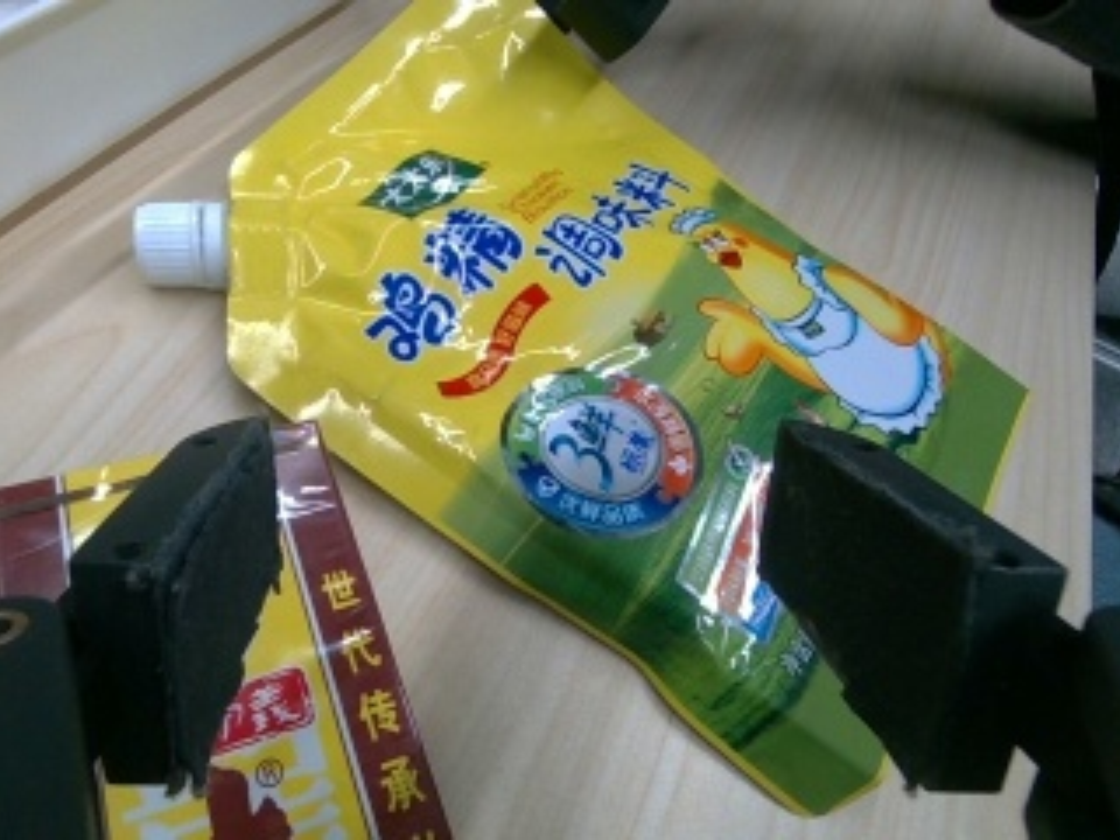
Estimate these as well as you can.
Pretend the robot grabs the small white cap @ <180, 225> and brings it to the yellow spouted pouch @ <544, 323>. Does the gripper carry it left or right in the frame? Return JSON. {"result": "right"}
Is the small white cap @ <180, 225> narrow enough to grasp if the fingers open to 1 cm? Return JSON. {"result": false}
